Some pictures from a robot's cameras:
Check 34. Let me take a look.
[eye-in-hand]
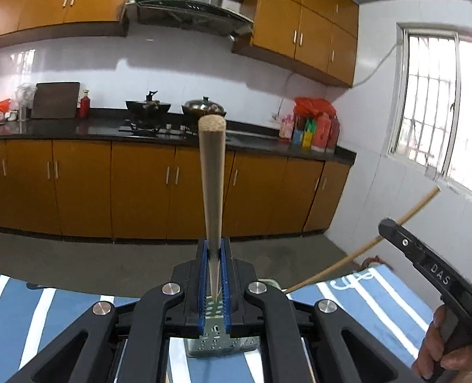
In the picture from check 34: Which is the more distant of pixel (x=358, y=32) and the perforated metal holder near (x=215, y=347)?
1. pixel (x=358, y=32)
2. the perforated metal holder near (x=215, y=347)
1.
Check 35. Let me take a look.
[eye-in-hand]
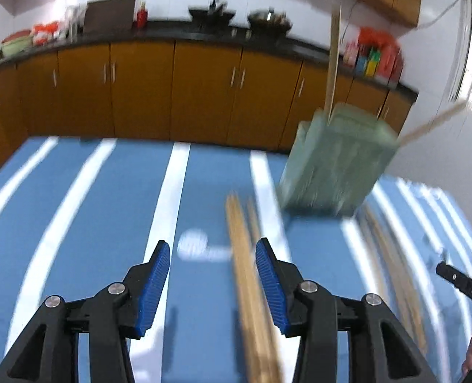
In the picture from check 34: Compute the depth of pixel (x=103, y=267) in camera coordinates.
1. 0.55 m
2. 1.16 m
2.
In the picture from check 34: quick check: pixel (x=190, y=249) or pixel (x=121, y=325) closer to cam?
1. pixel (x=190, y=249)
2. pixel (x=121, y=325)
2.
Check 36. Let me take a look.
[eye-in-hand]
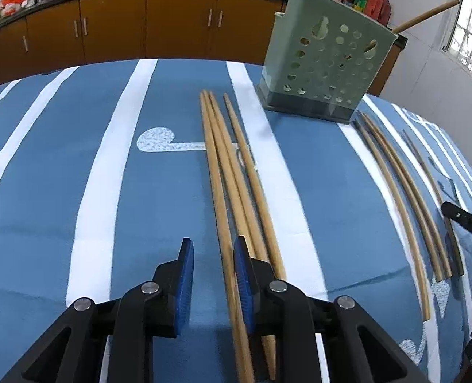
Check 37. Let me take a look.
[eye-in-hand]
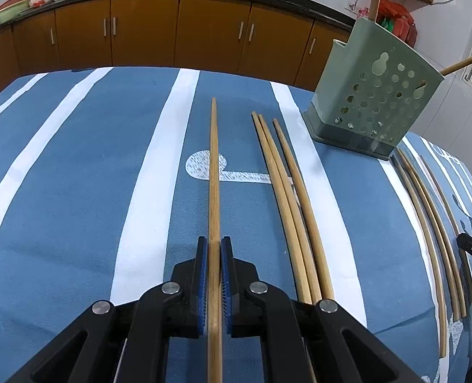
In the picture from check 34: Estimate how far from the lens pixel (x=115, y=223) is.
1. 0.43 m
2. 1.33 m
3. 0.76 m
2.
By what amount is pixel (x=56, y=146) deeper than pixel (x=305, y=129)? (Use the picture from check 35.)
0.05 m
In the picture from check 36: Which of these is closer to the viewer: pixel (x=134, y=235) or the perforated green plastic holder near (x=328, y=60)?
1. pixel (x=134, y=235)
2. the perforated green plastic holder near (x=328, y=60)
1.
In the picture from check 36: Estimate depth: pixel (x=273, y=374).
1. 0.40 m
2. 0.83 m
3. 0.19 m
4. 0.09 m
4.
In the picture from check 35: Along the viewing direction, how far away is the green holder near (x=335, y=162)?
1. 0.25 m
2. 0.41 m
1.
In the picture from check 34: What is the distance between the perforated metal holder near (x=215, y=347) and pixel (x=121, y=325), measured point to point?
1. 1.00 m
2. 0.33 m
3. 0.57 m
2.
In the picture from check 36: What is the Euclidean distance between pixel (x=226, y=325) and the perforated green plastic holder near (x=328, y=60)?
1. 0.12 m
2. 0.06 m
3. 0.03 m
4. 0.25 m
4.
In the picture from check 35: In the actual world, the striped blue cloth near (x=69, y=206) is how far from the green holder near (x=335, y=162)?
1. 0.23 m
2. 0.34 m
2.
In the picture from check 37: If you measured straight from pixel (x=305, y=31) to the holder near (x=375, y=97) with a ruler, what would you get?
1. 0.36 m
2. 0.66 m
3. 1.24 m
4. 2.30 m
3.
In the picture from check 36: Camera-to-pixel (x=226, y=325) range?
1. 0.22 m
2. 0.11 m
2.
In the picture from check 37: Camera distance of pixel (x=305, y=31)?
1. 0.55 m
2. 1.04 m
2.
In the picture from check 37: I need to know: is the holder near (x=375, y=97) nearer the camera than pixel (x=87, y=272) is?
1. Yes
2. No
2.
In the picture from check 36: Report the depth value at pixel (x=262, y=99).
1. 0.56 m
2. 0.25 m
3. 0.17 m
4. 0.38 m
2.
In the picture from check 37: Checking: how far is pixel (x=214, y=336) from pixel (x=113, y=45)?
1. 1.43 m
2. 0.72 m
1.
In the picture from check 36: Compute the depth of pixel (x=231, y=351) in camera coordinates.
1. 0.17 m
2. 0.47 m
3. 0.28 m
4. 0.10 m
4.
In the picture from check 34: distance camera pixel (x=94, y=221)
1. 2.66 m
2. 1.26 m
2.
